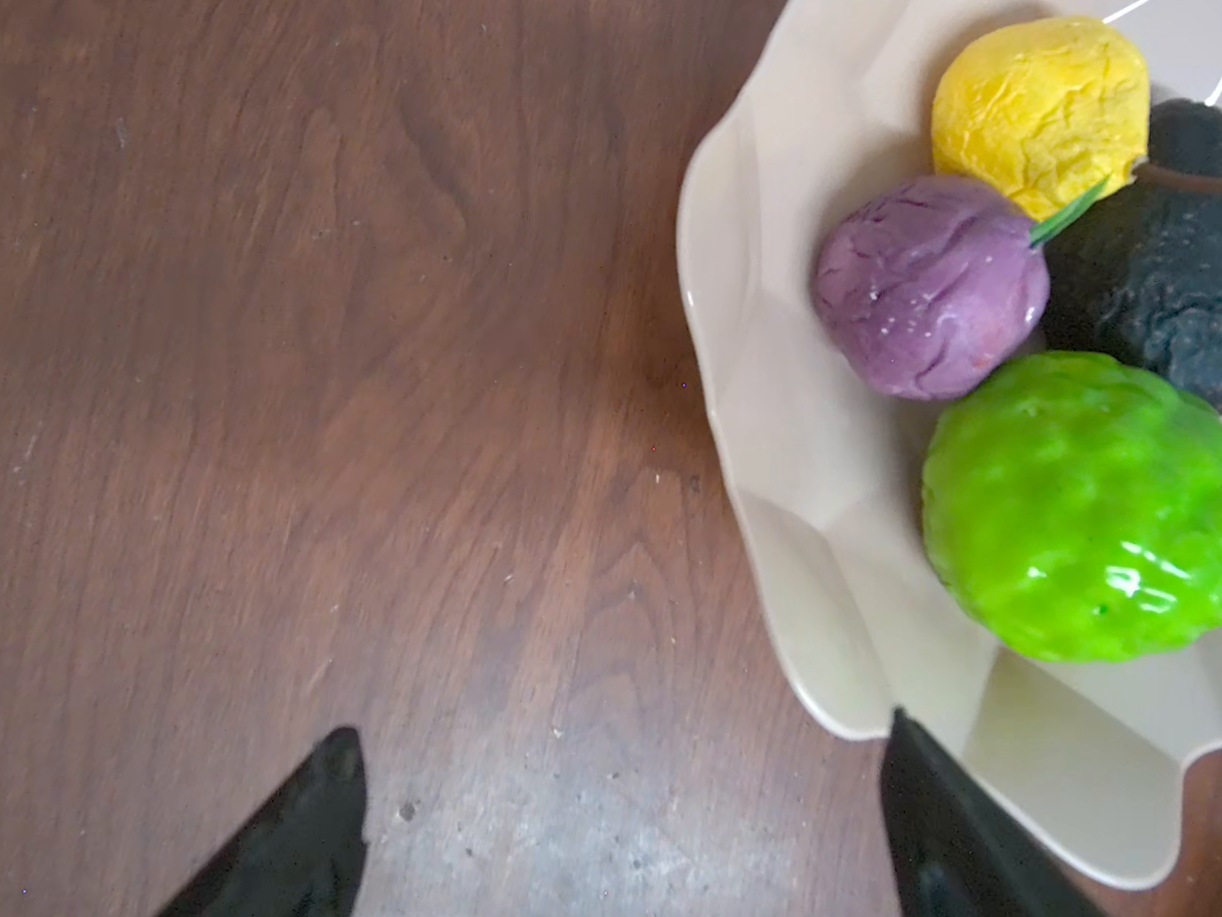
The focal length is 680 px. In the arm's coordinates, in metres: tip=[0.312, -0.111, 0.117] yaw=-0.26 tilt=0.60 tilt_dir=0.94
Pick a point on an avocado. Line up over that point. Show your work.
Avocado: pixel (1169, 298)
Going straight down, the gripper lands at: (534, 584)
Offset right in the image ≈ 0.172 m
Offset up in the image ≈ 0.076 m
Image right, in the arm's axes = (cos(yaw), sin(yaw)) = (cos(-0.26), sin(-0.26)) = (0.966, -0.257)
Image up, in the arm's axes = (-sin(yaw), cos(yaw)) = (0.257, 0.966)
Move = offset right × image right + offset up × image up = 0.172 × (0.966, -0.257) + 0.076 × (0.257, 0.966) = (0.186, 0.029) m
New position = tip + move = (0.312, -0.111) + (0.186, 0.029) = (0.498, -0.082) m
Length of the move = √(0.186² + 0.029²) = 0.188 m
Lined up before the move (within 0.02 m)? 0.188 ≥ 0.02, so no
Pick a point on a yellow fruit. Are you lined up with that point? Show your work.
Yellow fruit: pixel (1041, 105)
Going straight down, the gripper lands at: (534, 584)
Offset right in the image ≈ 0.133 m
Offset up in the image ≈ 0.125 m
Image right, in the arm's axes = (cos(yaw), sin(yaw)) = (cos(-0.26), sin(-0.26)) = (0.966, -0.257)
Image up, in the arm's axes = (-sin(yaw), cos(yaw)) = (0.257, 0.966)
Move = offset right × image right + offset up × image up = 0.133 × (0.966, -0.257) + 0.125 × (0.257, 0.966) = (0.161, 0.087) m
New position = tip + move = (0.312, -0.111) + (0.161, 0.087) = (0.473, -0.024) m
Length of the move = √(0.161² + 0.087²) = 0.183 m
Lined up (within 0.02 m)? 0.183 ≥ 0.02, so no
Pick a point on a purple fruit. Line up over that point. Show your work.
Purple fruit: pixel (928, 293)
Going straight down, the gripper lands at: (534, 584)
Offset right in the image ≈ 0.093 m
Offset up in the image ≈ 0.074 m
Image right, in the arm's axes = (cos(yaw), sin(yaw)) = (cos(-0.26), sin(-0.26)) = (0.966, -0.257)
Image up, in the arm's axes = (-sin(yaw), cos(yaw)) = (0.257, 0.966)
Move = offset right × image right + offset up × image up = 0.093 × (0.966, -0.257) + 0.074 × (0.257, 0.966) = (0.109, 0.048) m
New position = tip + move = (0.312, -0.111) + (0.109, 0.048) = (0.421, -0.063) m
Length of the move = √(0.109² + 0.048²) = 0.119 m
Lined up before the move (within 0.02 m)? 0.119 ≥ 0.02, so no
